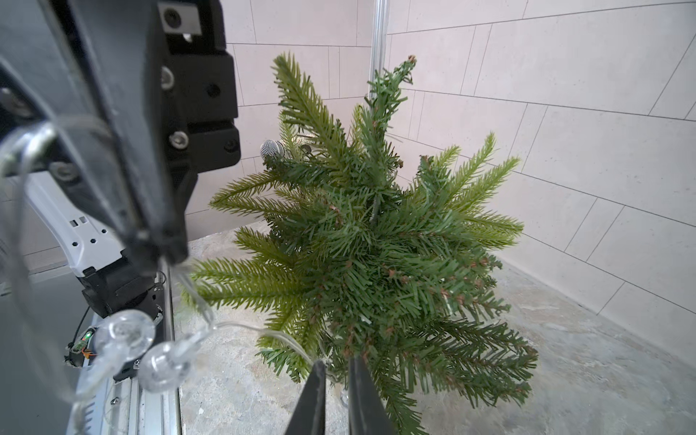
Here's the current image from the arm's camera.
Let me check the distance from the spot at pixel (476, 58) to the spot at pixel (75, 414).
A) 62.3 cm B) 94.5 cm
B
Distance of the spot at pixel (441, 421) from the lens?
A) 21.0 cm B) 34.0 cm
B
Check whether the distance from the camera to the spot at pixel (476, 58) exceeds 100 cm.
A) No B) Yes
A
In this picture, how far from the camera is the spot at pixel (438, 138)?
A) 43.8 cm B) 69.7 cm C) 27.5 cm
B
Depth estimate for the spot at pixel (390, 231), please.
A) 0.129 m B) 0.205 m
B
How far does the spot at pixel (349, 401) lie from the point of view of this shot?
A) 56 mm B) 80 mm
B
